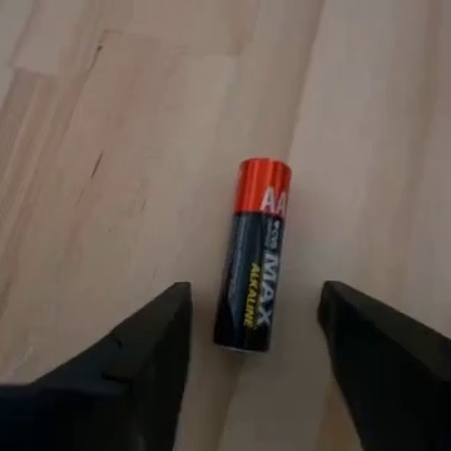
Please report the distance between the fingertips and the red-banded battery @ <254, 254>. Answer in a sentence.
The gap between the jaw tips and the red-banded battery @ <254, 254> is about 1.9 cm.
